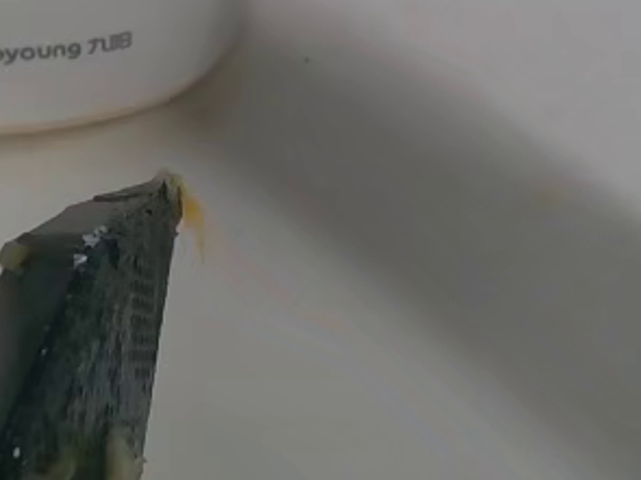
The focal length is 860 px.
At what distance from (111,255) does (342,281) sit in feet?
0.469

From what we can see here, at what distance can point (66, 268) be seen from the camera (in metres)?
0.072

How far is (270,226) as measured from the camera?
0.228m

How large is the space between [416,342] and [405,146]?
2.61 inches

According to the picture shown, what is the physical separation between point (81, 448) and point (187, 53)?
0.177 meters

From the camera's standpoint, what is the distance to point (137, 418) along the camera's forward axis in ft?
0.286

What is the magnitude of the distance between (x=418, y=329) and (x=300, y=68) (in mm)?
96

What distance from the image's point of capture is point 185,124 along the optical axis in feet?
0.801

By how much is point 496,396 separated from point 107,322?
14.1 centimetres

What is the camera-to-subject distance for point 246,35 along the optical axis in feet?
0.881

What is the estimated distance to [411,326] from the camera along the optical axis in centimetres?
21.3

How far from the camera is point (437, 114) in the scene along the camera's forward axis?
262 millimetres

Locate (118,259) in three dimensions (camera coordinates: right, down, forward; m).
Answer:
(-0.019, 0.002, 0.081)

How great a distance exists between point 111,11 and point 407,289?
0.101 m

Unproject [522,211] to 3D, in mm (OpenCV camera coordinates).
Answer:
(57, -8, 243)

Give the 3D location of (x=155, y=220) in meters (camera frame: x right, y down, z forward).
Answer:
(-0.018, -0.002, 0.095)

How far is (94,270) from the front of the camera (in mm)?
74

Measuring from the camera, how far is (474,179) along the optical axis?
248mm
